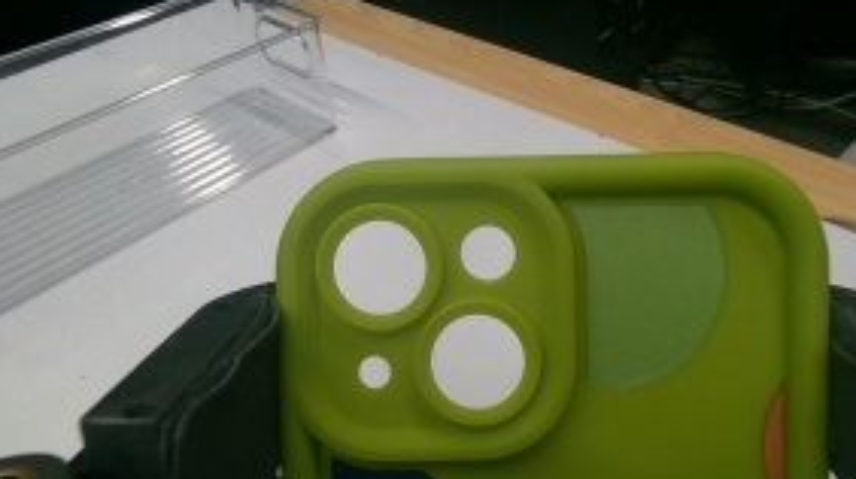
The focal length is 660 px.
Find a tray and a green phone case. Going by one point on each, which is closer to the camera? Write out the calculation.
Tray: at (31, 159), depth ≈ 30.4 cm
Green phone case: at (560, 468), depth ≈ 8.4 cm
Comparison: 8.4 < 30.4
Closer: green phone case
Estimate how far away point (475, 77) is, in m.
0.525
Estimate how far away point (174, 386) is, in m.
0.065
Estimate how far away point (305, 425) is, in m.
0.083
